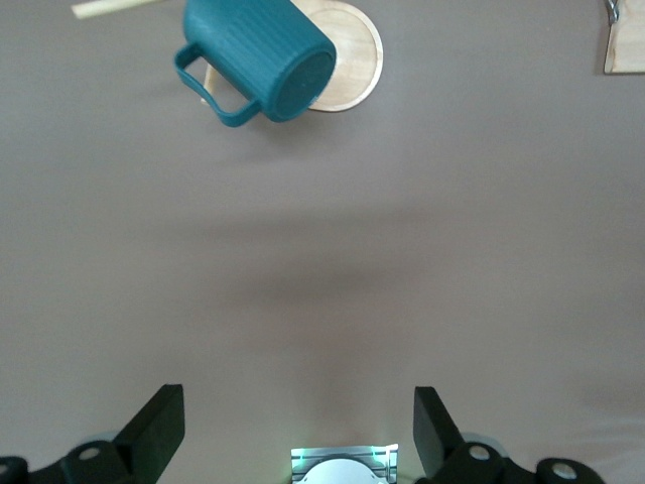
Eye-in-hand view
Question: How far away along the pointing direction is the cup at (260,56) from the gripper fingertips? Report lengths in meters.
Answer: Still 0.126 m.

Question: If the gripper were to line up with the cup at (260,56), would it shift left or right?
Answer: The answer is left.

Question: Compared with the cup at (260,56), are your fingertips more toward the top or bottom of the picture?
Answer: The fingertips are closer to the bottom edge than the cup at (260,56).

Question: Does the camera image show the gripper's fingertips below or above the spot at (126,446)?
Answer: The gripper's fingertips appear above the spot at (126,446) in the camera image.

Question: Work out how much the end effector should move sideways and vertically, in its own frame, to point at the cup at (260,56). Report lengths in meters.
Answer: The gripper should go 0.036 m to the left and 0.185 m up.

